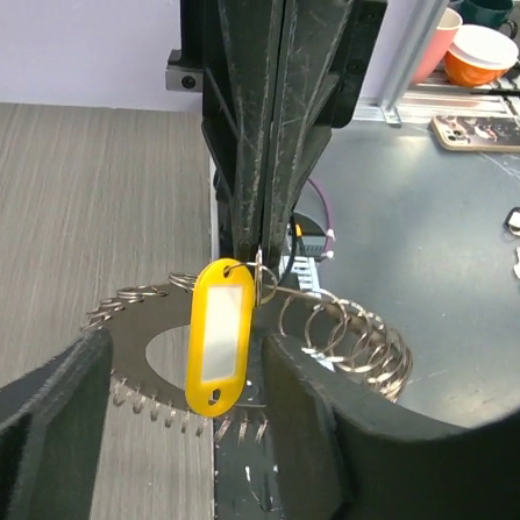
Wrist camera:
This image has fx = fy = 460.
In this picture, how far from the camera is the yellow tag near [223, 287]? Give it in inches. 5.3 inches
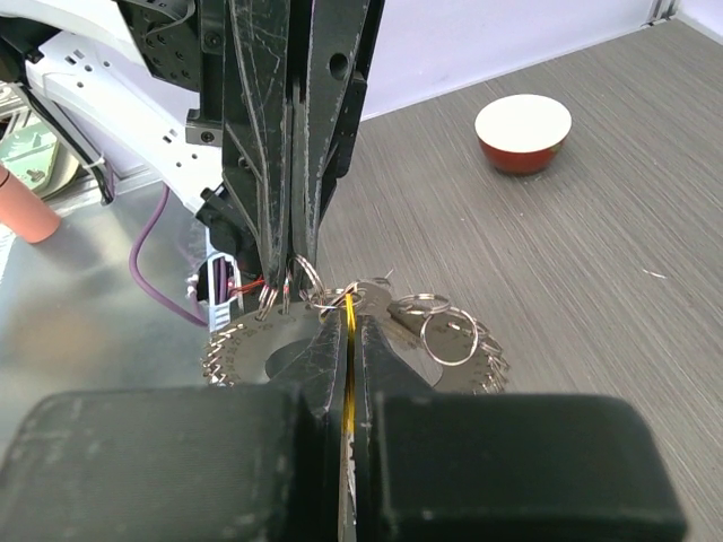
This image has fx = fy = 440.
In this picture, how far from the camera is the red bowl near [523, 129]? Give it in inches. 22.8 inches
